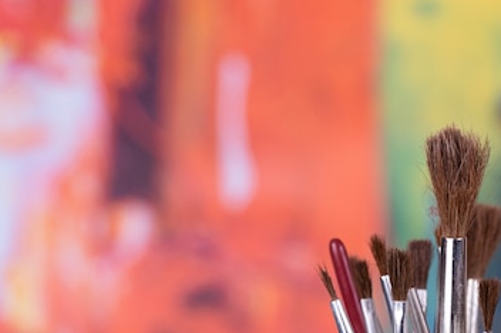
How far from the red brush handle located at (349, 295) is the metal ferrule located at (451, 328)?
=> Roughly 3.7 cm in a straight line.
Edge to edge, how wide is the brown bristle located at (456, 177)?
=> Maybe 1.2 cm.
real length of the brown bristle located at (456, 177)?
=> I'd say 2.6 cm.
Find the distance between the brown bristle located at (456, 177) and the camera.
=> About 33.8 cm.
